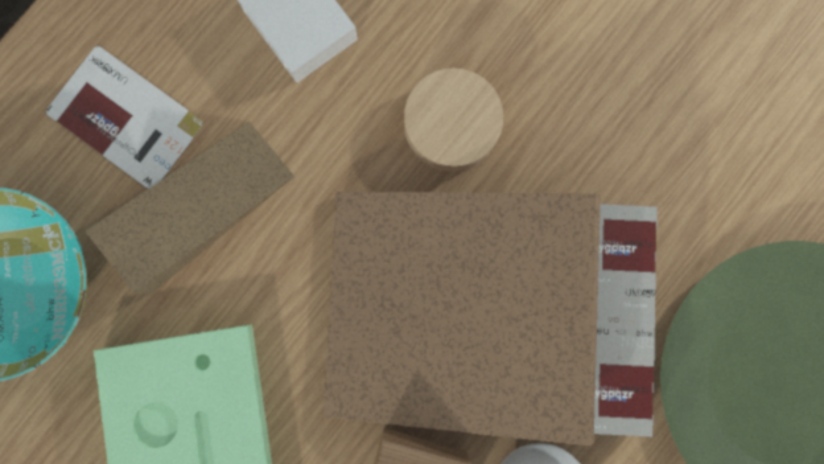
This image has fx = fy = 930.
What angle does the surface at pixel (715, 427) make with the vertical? About 72°.
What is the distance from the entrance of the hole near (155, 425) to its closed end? About 0.4 centimetres.
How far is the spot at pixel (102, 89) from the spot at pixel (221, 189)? About 10.4 centimetres.
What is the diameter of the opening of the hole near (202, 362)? About 1.0 centimetres.
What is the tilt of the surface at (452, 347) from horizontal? About 22°.
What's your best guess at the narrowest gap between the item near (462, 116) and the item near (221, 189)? About 7.4 centimetres.
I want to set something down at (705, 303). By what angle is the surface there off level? About 21°.
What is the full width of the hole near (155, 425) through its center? About 2.7 centimetres.
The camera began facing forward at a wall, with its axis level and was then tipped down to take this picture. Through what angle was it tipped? About 86°.
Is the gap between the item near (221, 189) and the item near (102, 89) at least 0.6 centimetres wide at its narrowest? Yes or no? No.
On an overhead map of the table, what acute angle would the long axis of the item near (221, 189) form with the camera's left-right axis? About 40°.
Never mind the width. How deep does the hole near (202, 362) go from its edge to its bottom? About 0.5 centimetres.
